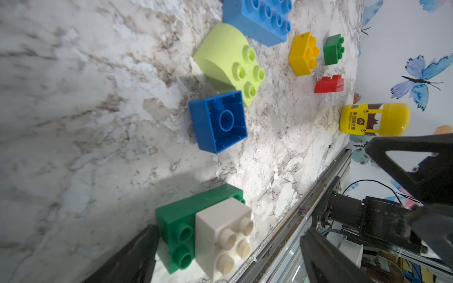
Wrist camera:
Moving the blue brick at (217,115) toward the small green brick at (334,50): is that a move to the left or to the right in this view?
right
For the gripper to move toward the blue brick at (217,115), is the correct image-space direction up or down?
up
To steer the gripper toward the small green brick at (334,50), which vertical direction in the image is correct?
up
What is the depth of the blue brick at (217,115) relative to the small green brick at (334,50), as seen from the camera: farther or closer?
closer
